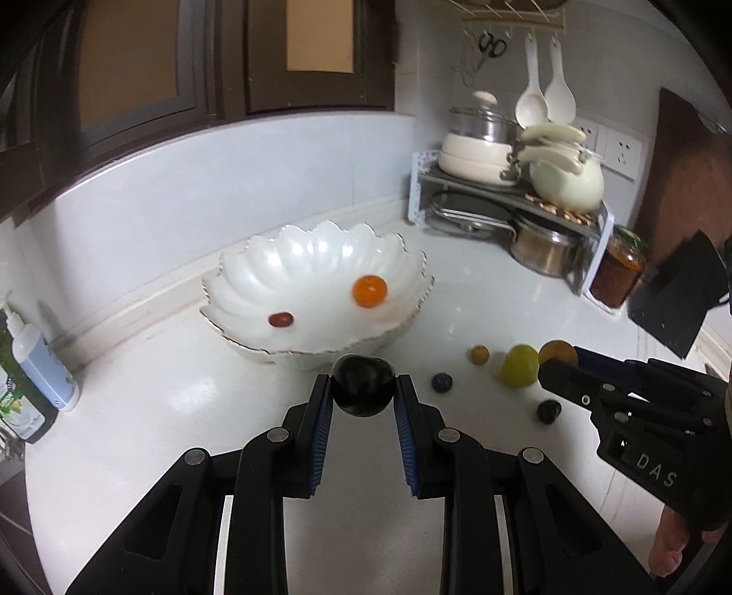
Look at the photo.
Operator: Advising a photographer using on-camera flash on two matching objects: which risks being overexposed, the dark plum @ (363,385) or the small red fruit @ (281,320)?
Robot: The dark plum.
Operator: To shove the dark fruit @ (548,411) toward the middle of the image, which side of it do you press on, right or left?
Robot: Right.
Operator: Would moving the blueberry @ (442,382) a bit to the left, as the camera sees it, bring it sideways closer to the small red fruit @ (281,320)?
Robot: Yes.
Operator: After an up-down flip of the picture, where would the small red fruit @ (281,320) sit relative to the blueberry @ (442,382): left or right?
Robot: Left.
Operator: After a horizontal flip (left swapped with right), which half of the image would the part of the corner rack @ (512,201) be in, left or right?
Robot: Left.
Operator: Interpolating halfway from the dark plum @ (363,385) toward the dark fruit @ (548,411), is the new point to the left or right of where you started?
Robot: Right.
